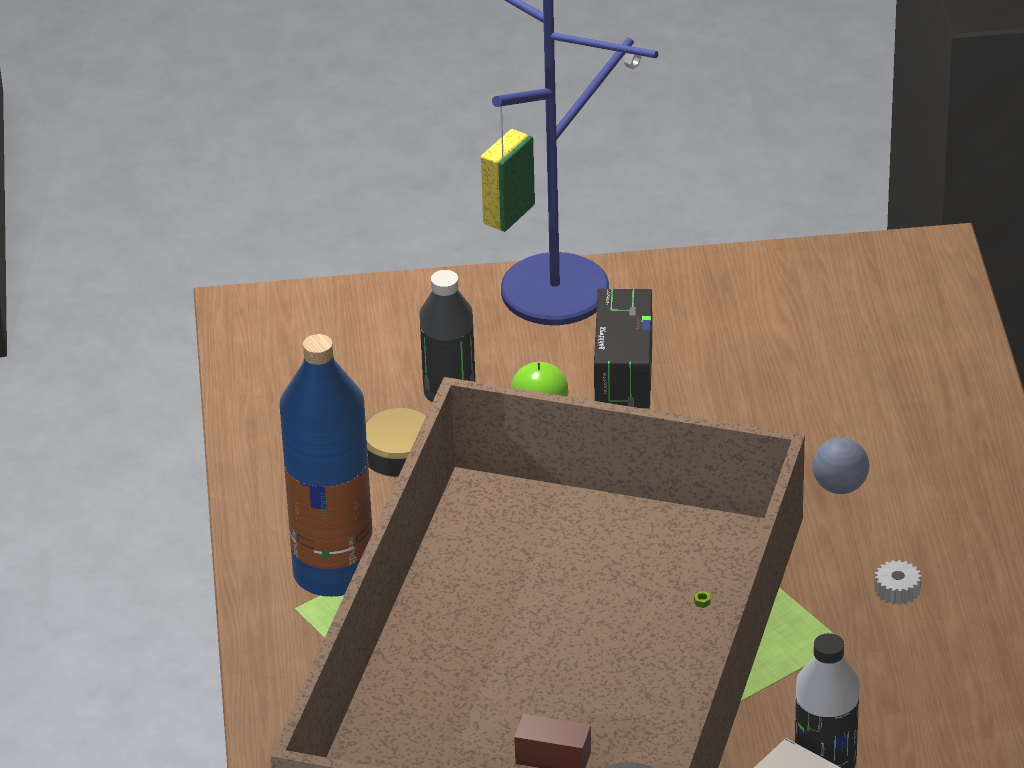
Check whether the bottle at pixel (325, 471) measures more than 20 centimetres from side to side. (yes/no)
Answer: No.
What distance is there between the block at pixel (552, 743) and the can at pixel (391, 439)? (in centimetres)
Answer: 51
